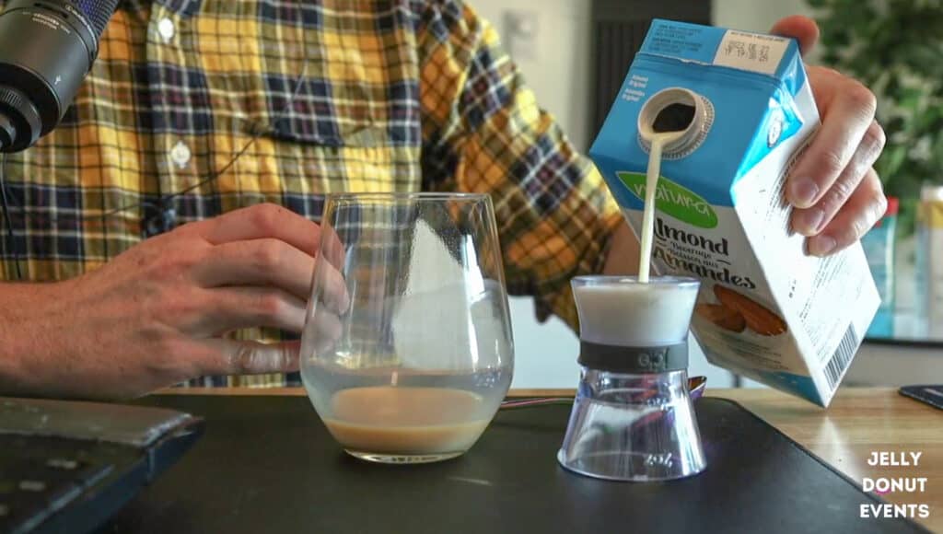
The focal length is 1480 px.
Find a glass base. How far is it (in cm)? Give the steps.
Location: (628, 463)
Opposite edges: (556, 459), (700, 472)
Span in the image = √((700 - 556)² + (472 - 459)²) = 145 px
True span ≈ 6.1 cm
Distance = focal length × true span / span in the image = 1480 × 6.1 / 145 = 62.3 cm
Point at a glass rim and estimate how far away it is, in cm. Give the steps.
Location: (405, 195)
Opposite edges: (324, 195), (488, 195)
Span in the image = 488 - 324 = 164 px
True span ≈ 7.0 cm
Distance = focal length × true span / span in the image = 1480 × 7.0 / 164 = 63.2 cm
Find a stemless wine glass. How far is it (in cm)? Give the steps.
Location: (406, 323)
Opposite edges: (402, 461), (410, 193)
Span in the image = √((410 - 402)² + (461 - 193)²) = 268 px
True span ≈ 11.5 cm
Distance = focal length × true span / span in the image = 1480 × 11.5 / 268 = 63.5 cm
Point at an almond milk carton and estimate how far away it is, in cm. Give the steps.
Location: (737, 203)
Opposite edges: (660, 20), (821, 405)
Span in the image = √((821 - 660)² + (405 - 20)²) = 417 px
True span ≈ 19.4 cm
Distance = focal length × true span / span in the image = 1480 × 19.4 / 417 = 68.9 cm
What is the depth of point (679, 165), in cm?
65.5
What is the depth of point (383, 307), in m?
0.63
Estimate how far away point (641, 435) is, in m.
0.63
